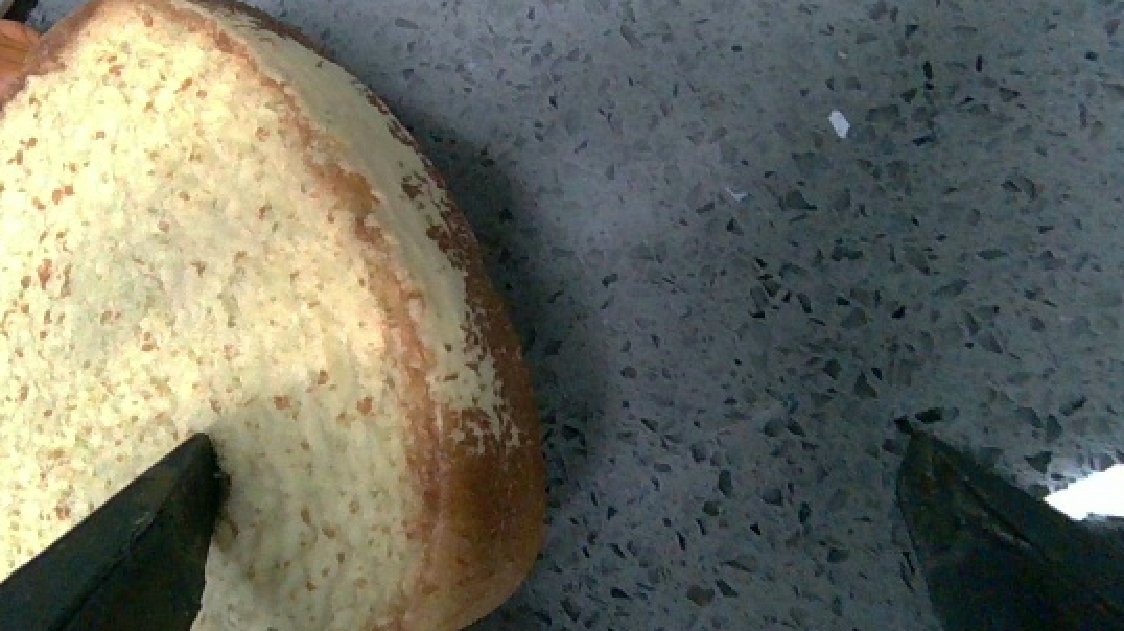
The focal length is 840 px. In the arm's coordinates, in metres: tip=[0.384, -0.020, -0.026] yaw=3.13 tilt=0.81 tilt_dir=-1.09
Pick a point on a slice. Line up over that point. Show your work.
Slice: pixel (118, 301)
Going straight down, the gripper lands at: (539, 455)
Gap right in the picture ≈ -0.052 m
Gap up in the picture ≈ 0.018 m
Picture right, in the arm's axes = (cos(yaw), sin(yaw)) = (cos(3.13), sin(3.13)) = (-1.000, 0.012)
Picture up, in the arm's axes = (-sin(yaw), cos(yaw)) = (-0.012, -1.000)
Move = gap right × picture right + gap up × picture up = -0.052 × (-1.000, 0.012) + 0.018 × (-0.012, -1.000) = (0.052, -0.019) m
Goal = tip + move = (0.384, -0.020) + (0.052, -0.019) = (0.436, -0.039) m
Length of the move = √(0.052² + (-0.019)²) = 0.055 m
Lined up before moving (within 0.02 m)? 0.055 ≥ 0.02, so no
